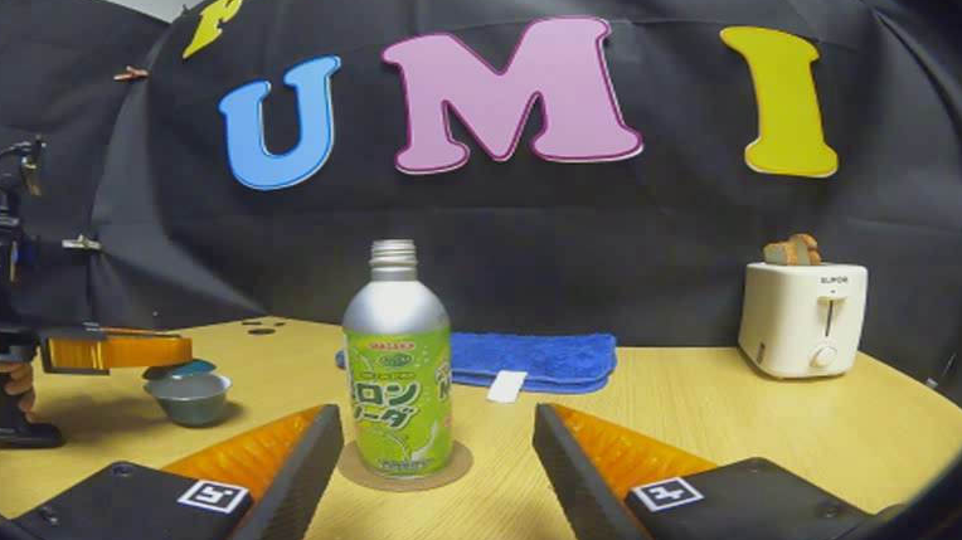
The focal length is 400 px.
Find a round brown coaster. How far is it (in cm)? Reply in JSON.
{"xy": [353, 467], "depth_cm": 26.2}
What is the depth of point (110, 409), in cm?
30.4
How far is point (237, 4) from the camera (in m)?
0.593
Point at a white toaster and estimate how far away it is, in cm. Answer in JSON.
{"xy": [778, 326], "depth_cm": 31.2}
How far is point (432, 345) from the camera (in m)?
0.235
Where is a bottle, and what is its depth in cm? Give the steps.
Location: (398, 322)
Edge pixels: (345, 360), (449, 357)
Size in pixels = sqrt((449 - 345)^2 + (360 - 357)^2) = 104 px
True size: about 6.4 cm
Distance from the camera = focal length * true size / size in pixels = 400 * 6.4 / 104 = 24.6 cm
